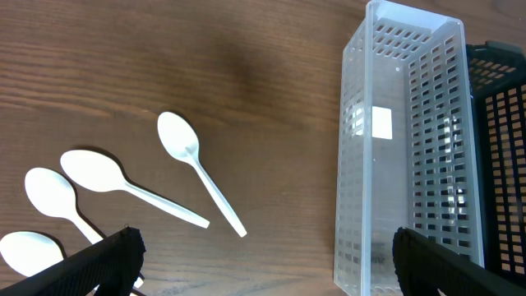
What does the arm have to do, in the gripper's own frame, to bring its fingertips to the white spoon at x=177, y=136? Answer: 4.0in left, 2.1in down, 8.6in forward
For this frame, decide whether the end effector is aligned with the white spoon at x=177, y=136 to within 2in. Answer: no
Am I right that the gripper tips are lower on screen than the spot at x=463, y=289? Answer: no
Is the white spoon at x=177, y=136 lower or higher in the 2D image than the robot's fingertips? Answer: higher
